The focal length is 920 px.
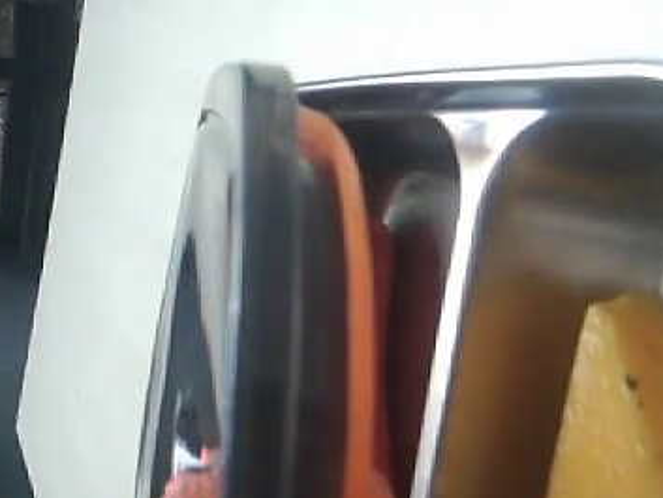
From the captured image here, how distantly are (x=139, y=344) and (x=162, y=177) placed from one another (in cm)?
9.9

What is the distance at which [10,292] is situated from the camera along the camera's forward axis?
1947 millimetres

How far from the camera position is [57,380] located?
0.727 m

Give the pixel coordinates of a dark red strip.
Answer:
(384, 348)

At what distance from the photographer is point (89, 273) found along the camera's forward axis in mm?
663

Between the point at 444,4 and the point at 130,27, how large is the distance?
1.257 ft

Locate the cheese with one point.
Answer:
(662,480)

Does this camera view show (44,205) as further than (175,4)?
Yes

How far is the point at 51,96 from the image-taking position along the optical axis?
1832 mm

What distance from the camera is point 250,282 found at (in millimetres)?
77

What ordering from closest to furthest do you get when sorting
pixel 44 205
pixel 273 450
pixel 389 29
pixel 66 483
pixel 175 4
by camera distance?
1. pixel 273 450
2. pixel 389 29
3. pixel 175 4
4. pixel 66 483
5. pixel 44 205

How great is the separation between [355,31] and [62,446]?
47.4 centimetres

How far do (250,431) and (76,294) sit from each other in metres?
0.654

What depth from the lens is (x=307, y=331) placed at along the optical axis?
0.079 meters

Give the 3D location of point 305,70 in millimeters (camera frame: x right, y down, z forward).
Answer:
(-11, -70, 369)

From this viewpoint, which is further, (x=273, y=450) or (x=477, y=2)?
(x=477, y=2)

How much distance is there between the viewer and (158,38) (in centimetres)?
55.9

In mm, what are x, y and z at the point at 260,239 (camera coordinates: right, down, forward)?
(-6, -1, 78)

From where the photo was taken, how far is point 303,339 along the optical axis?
78 mm
